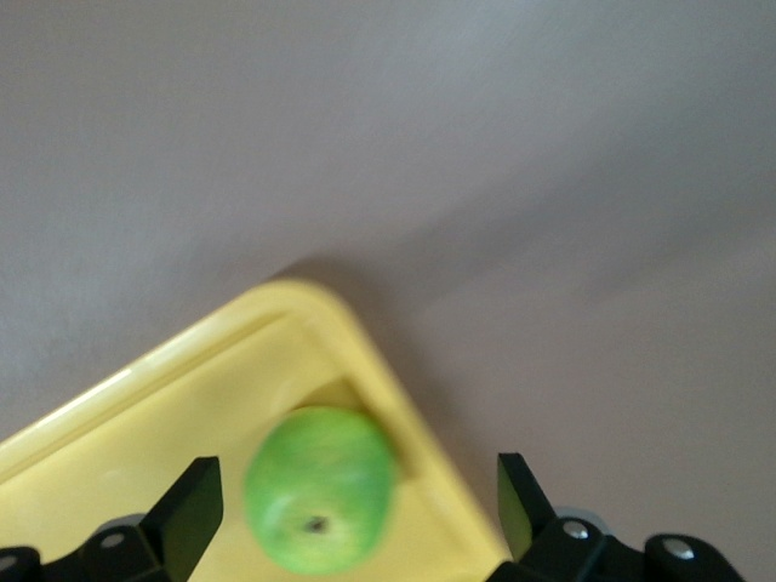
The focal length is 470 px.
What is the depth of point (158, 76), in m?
0.216
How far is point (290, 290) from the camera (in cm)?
22.5
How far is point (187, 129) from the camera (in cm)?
22.3
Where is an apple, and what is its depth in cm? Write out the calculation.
Pixel: (321, 490)
Edge pixels: (246, 478), (392, 503)
Size in pixels = √((392 − 246)² + (503 − 478)²) = 148 px
Physical size ≈ 7.5 cm
Distance from the camera = focal length × physical size / size in pixels = 470 × 7.5 / 148 = 23.8 cm
